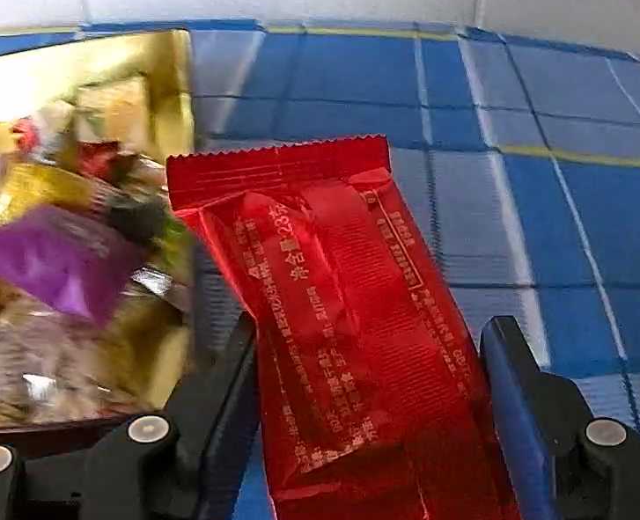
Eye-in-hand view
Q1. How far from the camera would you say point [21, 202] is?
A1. 8 inches

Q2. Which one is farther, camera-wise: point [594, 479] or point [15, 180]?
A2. point [15, 180]

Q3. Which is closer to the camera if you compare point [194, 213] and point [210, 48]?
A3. point [194, 213]

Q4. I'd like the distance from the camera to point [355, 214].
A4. 5 inches

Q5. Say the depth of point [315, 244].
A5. 5 inches

